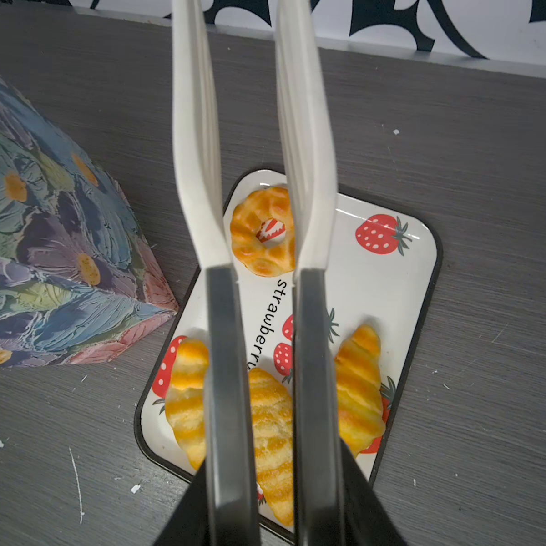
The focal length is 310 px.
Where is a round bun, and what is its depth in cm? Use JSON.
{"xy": [268, 203], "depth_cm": 37.6}
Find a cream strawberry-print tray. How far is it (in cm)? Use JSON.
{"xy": [383, 268], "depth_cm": 36.5}
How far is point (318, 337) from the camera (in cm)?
7.0
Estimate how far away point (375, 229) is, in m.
0.375
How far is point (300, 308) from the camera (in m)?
0.072
